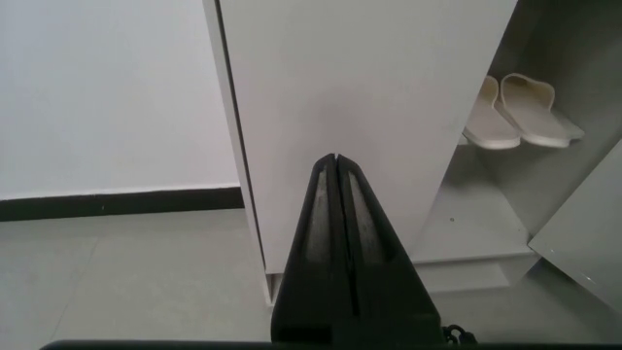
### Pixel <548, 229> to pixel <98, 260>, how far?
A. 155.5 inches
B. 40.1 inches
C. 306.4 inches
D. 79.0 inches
B

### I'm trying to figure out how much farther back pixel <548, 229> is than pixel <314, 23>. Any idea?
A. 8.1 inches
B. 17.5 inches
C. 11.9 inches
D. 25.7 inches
C

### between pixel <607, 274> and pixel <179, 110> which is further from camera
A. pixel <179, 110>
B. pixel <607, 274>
A

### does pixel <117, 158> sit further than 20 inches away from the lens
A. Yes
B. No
A

